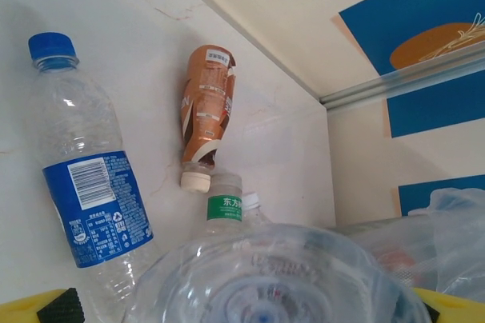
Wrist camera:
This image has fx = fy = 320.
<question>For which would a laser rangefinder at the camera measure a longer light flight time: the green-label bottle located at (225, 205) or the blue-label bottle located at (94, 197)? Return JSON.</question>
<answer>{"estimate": "the green-label bottle"}</answer>
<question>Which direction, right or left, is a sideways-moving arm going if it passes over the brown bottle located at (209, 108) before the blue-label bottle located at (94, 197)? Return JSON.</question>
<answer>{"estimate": "left"}</answer>
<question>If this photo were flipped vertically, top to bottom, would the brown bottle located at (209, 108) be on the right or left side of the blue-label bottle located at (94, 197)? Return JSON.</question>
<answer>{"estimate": "right"}</answer>
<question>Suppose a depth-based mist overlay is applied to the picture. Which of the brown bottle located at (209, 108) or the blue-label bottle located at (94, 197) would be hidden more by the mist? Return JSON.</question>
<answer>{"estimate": "the brown bottle"}</answer>
